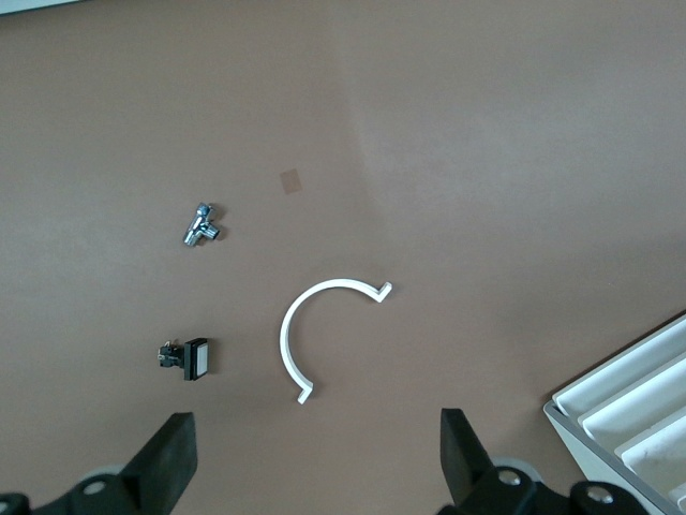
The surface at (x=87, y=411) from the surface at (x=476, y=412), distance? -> Approximately 0.537 meters.
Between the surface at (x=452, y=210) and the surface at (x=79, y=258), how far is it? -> Approximately 0.508 meters.
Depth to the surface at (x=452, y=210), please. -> Approximately 0.558 meters.
